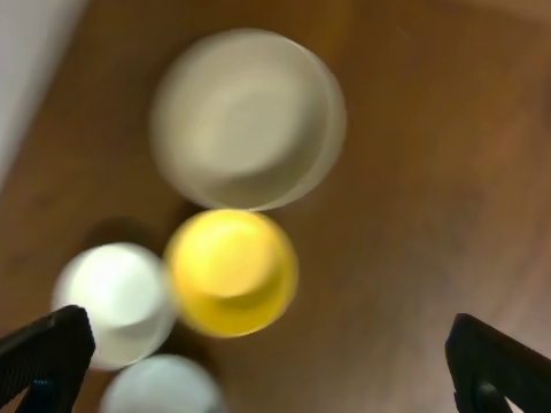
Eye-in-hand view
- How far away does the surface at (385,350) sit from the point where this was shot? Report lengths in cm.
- It's 35.9 centimetres away.
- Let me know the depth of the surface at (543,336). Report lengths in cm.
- Its depth is about 33.9 centimetres.
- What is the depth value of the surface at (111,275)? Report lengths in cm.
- 40.9 centimetres.
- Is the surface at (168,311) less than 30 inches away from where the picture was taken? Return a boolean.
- True
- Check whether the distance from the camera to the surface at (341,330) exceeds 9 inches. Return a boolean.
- True
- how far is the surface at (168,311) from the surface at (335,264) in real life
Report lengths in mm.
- Roughly 185 millimetres.
